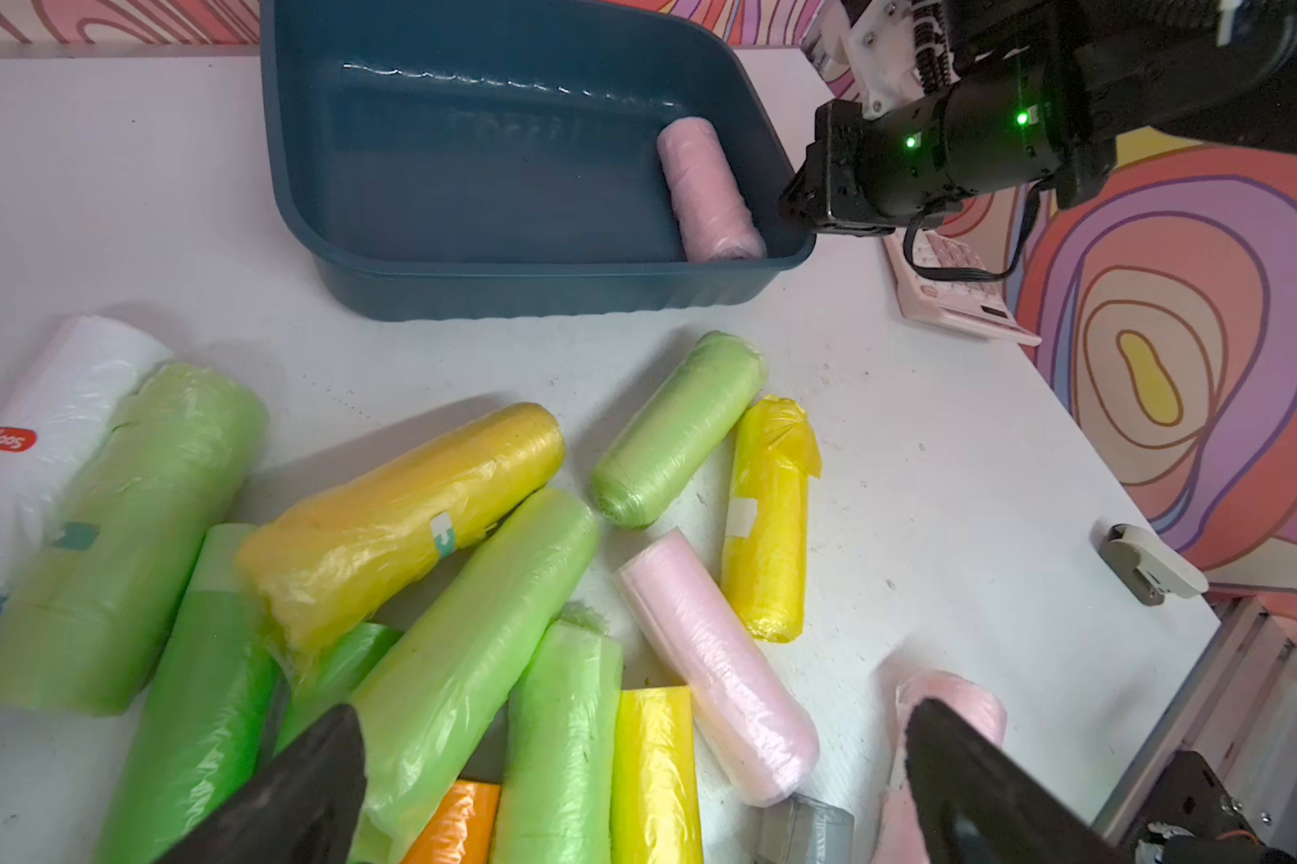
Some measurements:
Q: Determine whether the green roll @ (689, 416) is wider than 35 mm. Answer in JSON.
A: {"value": true}
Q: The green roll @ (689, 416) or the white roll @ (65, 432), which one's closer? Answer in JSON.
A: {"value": "white roll"}
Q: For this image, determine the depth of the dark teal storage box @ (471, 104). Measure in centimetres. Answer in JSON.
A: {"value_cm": 43.4}
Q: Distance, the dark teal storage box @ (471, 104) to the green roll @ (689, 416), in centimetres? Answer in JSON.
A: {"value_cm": 29.7}
